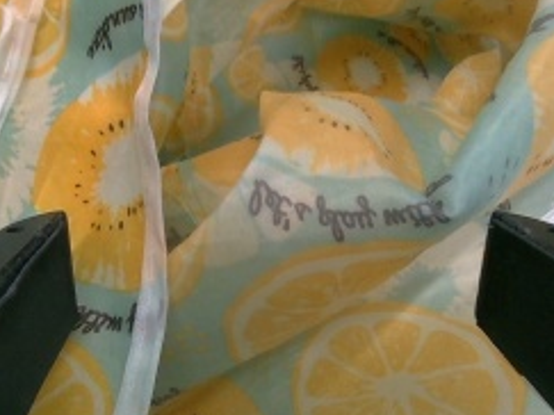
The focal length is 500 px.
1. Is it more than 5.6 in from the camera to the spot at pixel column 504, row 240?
No.
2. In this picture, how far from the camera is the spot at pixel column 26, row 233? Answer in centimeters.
7.7
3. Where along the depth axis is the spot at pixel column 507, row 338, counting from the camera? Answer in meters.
0.088
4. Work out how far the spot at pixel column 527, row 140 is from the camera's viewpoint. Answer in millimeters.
111
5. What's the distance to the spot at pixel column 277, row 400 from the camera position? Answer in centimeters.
10.5
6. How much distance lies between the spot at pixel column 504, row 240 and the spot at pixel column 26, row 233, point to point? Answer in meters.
0.080
